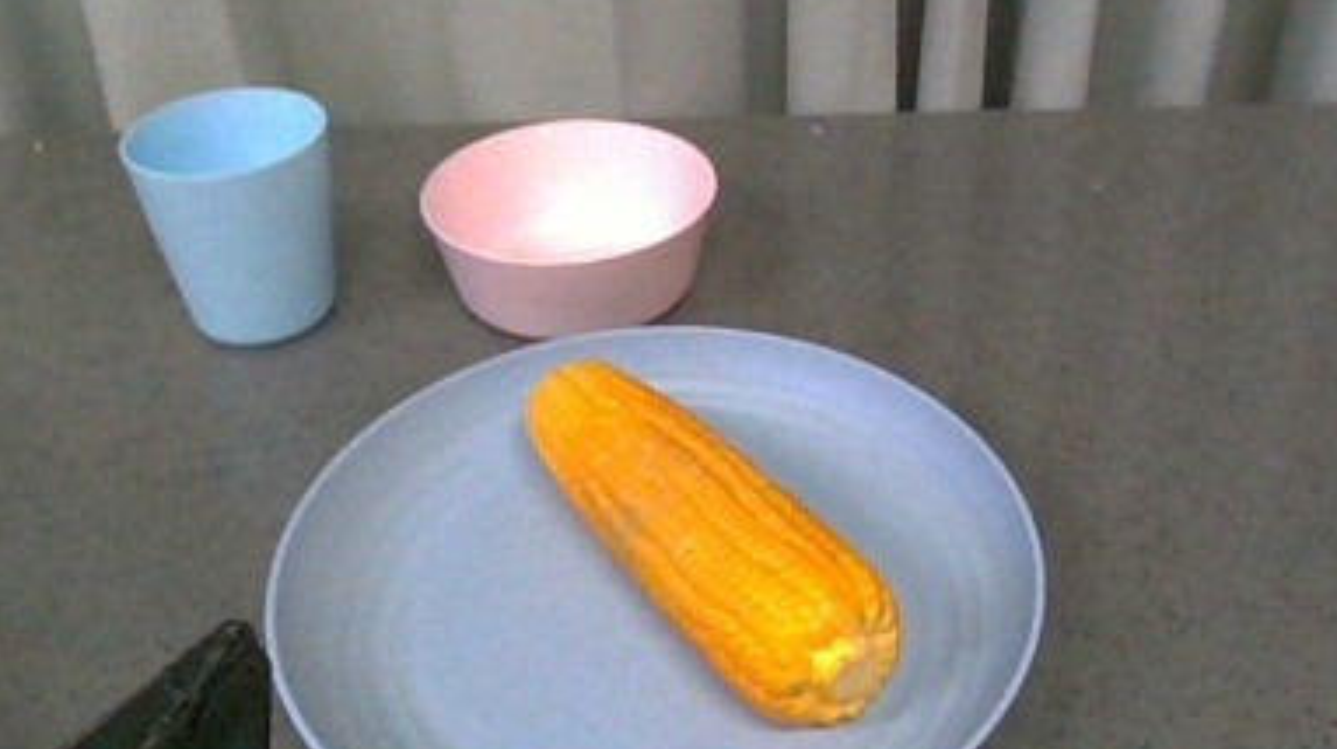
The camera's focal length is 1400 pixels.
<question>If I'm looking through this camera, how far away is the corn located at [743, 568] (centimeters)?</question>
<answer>37.8 centimeters</answer>
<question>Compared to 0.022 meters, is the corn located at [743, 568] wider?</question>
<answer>yes</answer>
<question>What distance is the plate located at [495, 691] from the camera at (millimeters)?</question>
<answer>396 millimeters</answer>
